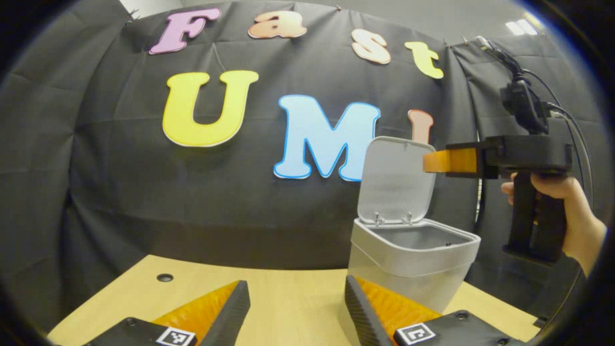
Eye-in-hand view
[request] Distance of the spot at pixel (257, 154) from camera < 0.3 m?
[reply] no
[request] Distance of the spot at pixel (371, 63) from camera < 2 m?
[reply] yes
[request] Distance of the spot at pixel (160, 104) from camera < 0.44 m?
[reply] no
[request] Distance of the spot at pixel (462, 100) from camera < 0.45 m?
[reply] no
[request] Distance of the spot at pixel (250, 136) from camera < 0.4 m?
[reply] no
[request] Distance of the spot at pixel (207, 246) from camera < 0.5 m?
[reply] no
